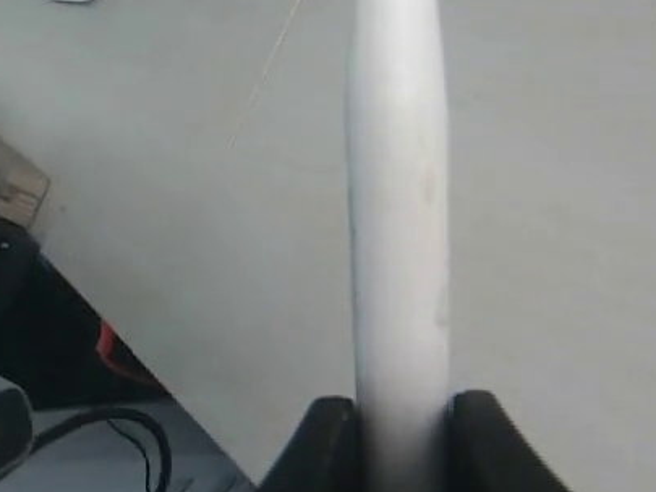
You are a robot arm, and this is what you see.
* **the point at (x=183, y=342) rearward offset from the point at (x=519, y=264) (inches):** 8.3
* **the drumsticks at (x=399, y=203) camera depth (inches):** 4.3
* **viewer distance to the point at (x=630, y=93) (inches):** 15.4
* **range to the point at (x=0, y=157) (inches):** 40.7
